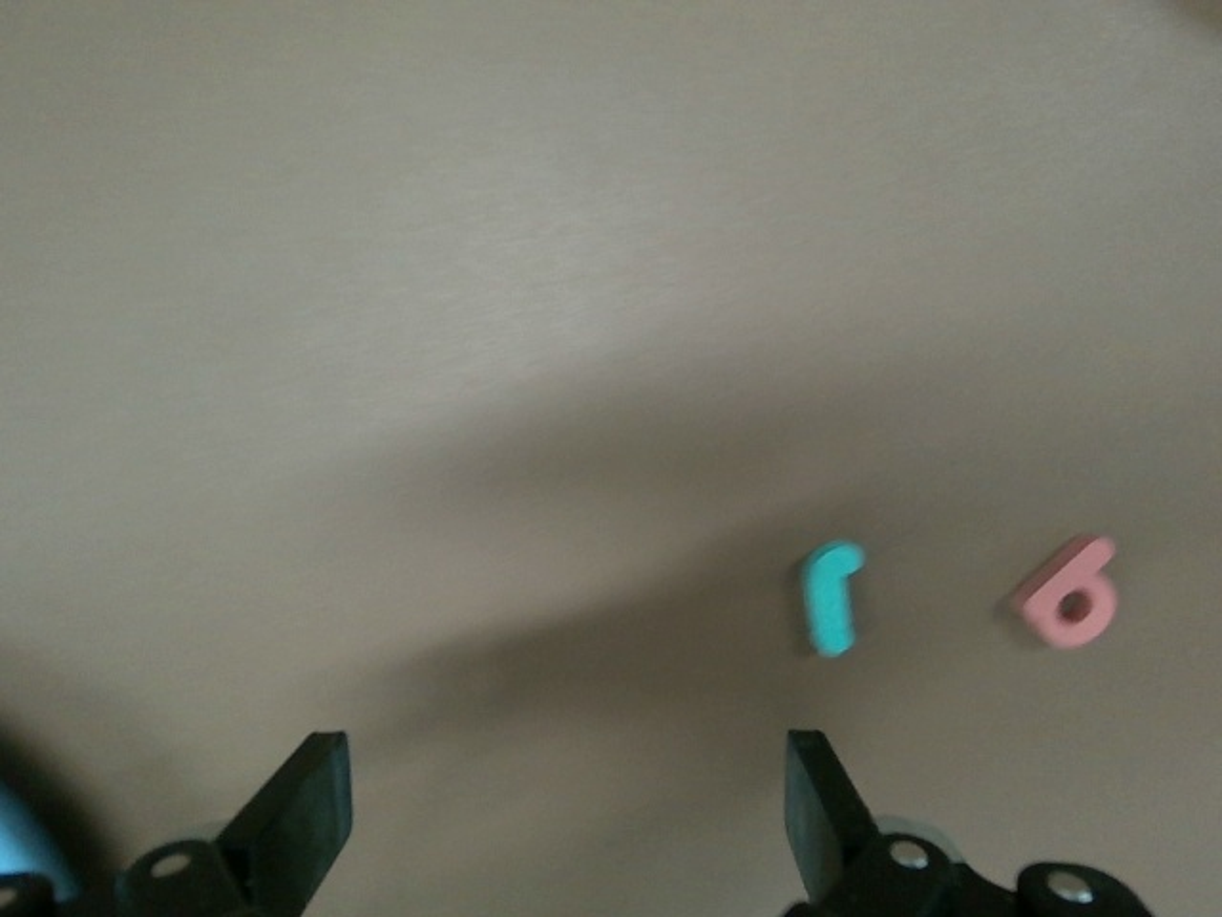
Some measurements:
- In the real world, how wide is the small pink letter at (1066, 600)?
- 2.9 cm.
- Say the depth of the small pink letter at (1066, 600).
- 23.2 cm.
